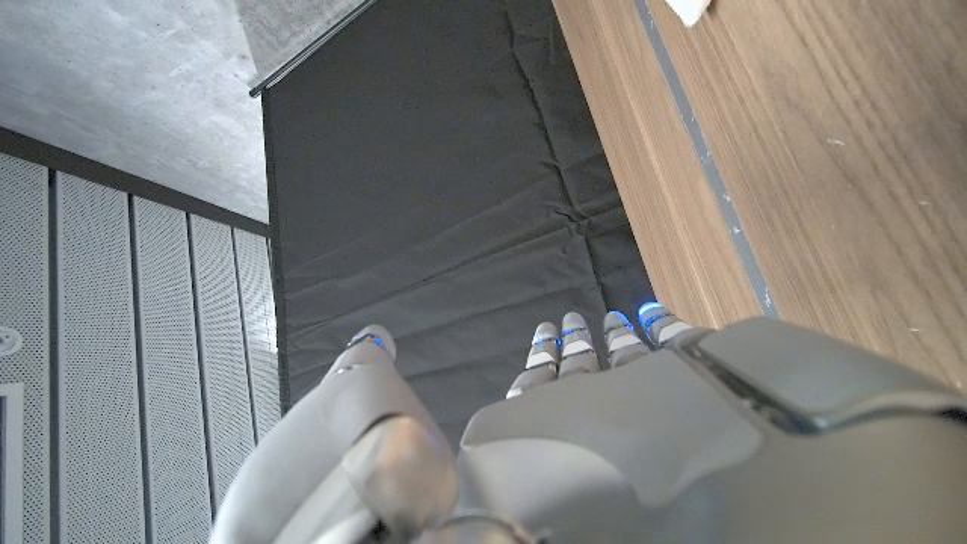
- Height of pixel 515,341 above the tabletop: 9.2 in
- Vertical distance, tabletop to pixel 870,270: 0.0 in
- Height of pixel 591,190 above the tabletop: 0.8 in
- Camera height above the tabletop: 5.4 in
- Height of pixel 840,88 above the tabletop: 0.0 in
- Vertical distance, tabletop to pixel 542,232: 5.0 in
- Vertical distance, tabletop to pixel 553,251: 4.6 in
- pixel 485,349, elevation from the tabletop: 11.8 in
